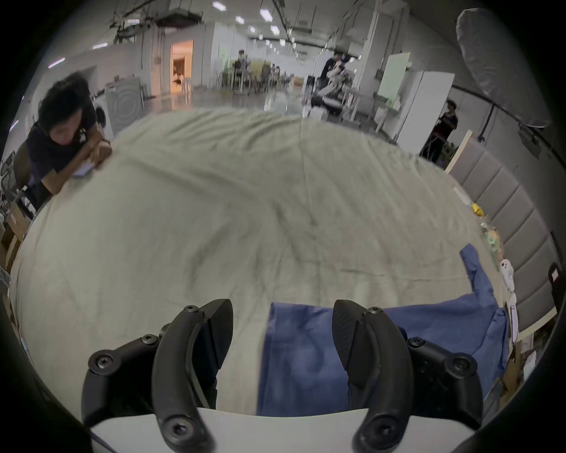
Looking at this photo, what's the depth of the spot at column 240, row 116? 551 millimetres
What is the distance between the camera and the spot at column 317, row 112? 2452 millimetres
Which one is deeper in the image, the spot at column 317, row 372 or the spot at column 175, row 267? The spot at column 175, row 267
